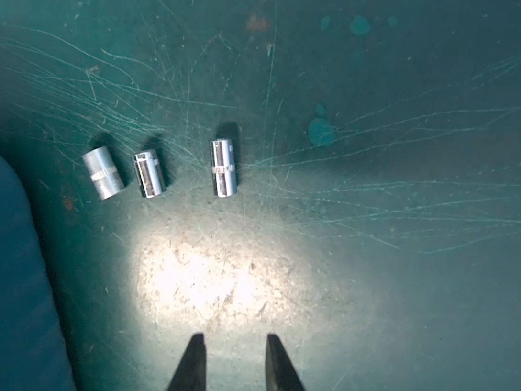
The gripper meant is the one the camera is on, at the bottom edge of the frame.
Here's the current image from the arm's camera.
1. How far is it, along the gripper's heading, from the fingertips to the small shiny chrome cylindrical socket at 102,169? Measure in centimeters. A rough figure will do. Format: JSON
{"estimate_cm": 8}
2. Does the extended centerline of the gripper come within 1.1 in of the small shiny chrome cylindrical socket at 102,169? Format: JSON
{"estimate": false}
